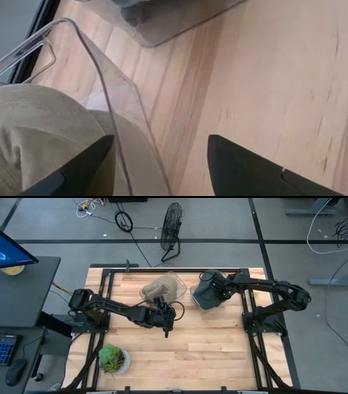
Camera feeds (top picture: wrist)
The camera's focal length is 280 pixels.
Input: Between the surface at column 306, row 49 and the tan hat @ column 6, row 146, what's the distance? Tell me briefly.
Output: About 243 millimetres apart.
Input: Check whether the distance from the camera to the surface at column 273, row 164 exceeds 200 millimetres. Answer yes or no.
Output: no
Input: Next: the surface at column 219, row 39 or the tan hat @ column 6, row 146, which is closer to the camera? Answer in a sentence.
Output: I'd say the tan hat @ column 6, row 146.
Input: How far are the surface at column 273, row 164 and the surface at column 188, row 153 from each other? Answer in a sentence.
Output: They're about 181 millimetres apart.
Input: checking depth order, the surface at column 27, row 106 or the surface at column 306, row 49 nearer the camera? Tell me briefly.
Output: Looks like the surface at column 27, row 106.
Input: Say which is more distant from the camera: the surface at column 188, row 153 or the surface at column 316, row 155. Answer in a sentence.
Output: The surface at column 188, row 153 is more distant.
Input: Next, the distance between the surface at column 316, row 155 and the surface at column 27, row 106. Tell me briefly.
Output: ~225 millimetres
